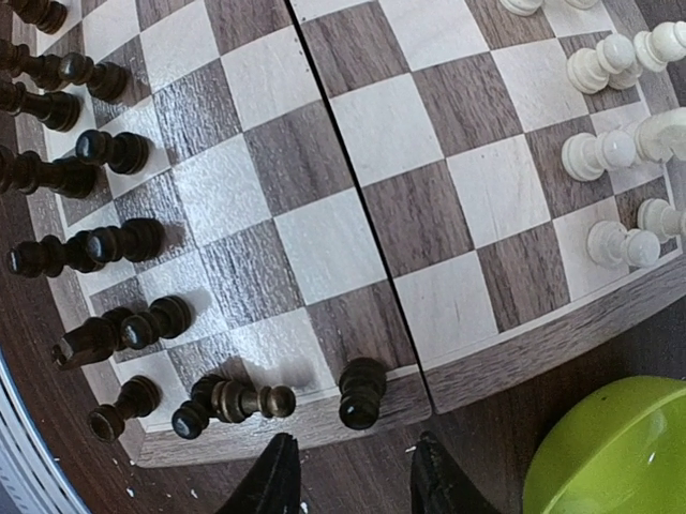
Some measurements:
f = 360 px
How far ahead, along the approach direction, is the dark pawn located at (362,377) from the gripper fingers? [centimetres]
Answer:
2.2 centimetres or so.
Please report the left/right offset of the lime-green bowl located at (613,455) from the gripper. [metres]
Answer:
About 0.133 metres right, I think.
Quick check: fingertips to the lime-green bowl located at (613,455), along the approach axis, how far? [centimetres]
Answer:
1.7 centimetres or so.
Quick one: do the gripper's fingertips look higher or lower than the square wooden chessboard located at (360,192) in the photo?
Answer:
In the photo, the gripper's fingertips appear lower than the square wooden chessboard located at (360,192).
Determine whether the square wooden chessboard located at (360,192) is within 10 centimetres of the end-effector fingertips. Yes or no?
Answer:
yes
